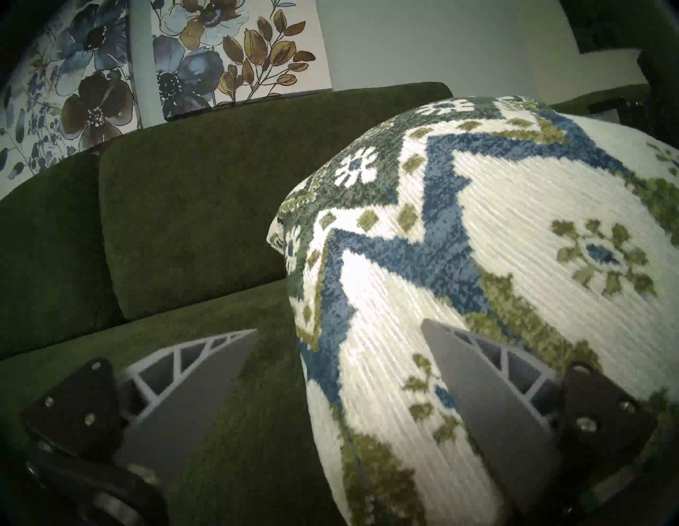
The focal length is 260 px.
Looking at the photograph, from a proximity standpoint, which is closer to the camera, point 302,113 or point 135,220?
point 135,220

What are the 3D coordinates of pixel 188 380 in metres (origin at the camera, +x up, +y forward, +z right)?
(-0.034, 0.071, -0.044)

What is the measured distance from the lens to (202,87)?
31.09 inches

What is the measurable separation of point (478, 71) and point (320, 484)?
1564 millimetres

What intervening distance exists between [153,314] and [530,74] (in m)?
1.973

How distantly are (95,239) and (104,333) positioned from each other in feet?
0.713

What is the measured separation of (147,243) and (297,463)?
54.4cm

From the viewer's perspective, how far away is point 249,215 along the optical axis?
1.742 ft

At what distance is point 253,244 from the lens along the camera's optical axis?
53.1 centimetres

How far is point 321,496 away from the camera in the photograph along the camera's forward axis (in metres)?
0.121

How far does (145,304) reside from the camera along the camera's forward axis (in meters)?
0.504

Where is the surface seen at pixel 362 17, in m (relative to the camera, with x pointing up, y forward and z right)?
(0.993, 0.876, 0.096)

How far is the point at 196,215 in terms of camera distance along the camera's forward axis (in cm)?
51.3

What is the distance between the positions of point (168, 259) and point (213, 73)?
0.718m

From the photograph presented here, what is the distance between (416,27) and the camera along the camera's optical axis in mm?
940

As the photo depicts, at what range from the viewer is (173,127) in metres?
0.540

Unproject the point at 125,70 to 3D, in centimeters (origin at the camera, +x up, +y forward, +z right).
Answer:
(68.3, 68.7, -75.3)

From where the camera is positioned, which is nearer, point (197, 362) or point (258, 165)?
point (197, 362)

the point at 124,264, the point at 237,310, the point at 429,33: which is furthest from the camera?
the point at 429,33

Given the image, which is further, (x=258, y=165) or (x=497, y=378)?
(x=258, y=165)

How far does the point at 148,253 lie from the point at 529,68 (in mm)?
1909

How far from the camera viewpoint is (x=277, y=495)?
0.123m

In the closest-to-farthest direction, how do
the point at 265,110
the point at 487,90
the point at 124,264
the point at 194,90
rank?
the point at 124,264, the point at 265,110, the point at 194,90, the point at 487,90
